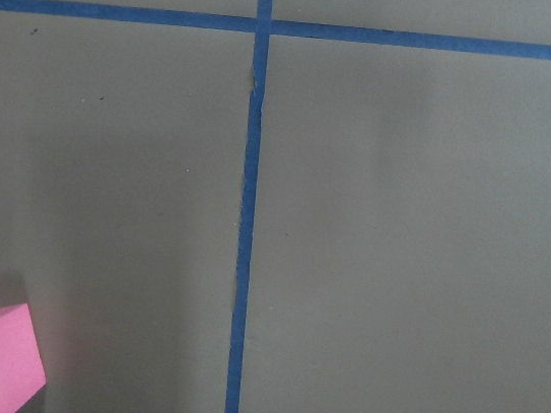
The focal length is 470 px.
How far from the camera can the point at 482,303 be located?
1.143 feet

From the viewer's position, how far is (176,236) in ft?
1.116

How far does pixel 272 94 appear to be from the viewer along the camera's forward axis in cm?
33.3

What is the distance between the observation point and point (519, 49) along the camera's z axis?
0.334m

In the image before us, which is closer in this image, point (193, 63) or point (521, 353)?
point (193, 63)

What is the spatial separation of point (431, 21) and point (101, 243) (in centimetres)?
28.4

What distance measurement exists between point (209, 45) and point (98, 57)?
7.8cm

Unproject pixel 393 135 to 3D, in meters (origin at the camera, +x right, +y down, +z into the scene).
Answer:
(0.085, -0.051, 0.337)

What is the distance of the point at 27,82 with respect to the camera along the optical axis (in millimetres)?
330

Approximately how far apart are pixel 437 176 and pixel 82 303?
0.901 feet

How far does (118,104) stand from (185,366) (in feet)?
0.645

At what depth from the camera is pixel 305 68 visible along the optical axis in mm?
332

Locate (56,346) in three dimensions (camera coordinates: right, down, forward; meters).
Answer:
(-0.161, 0.103, 0.346)

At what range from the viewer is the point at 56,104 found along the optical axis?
0.332 m

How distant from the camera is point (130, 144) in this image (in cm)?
33.5

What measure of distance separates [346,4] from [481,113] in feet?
0.407

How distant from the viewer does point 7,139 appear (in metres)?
0.333

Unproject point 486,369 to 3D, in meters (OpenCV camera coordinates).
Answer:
(0.159, 0.123, 0.353)

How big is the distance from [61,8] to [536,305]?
15.94 inches
